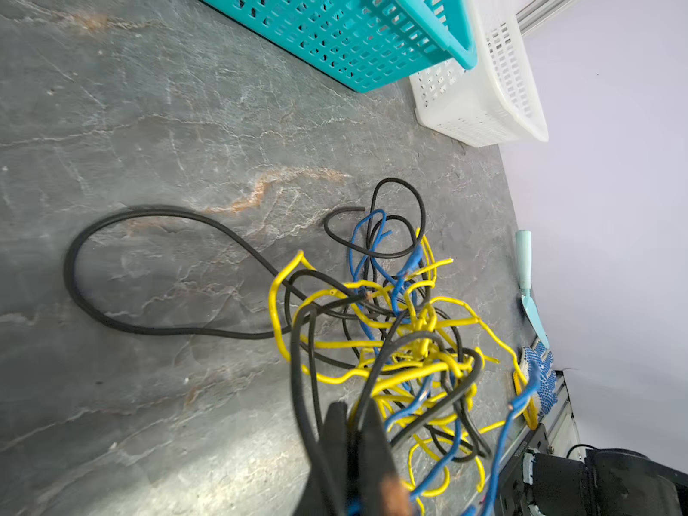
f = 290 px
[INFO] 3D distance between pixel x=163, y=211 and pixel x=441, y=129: 360 millimeters
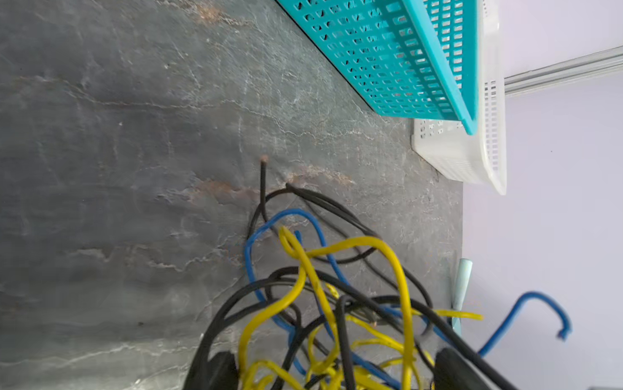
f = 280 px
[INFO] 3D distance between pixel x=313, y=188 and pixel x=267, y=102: 75 millimeters
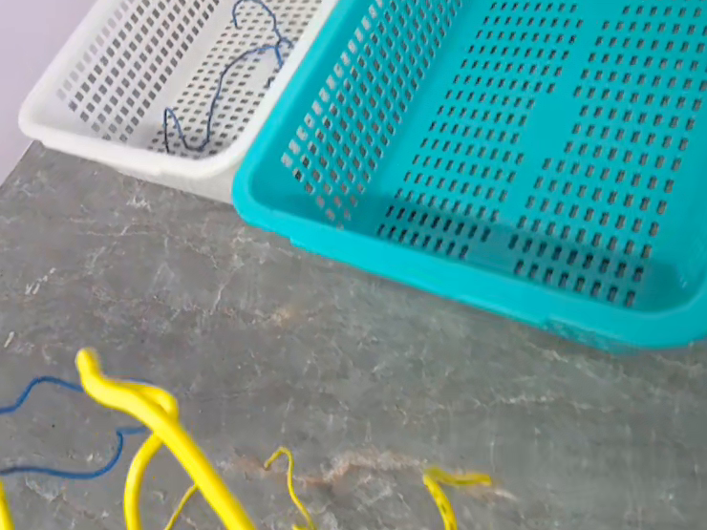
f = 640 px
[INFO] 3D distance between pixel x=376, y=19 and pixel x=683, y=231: 232 millimeters
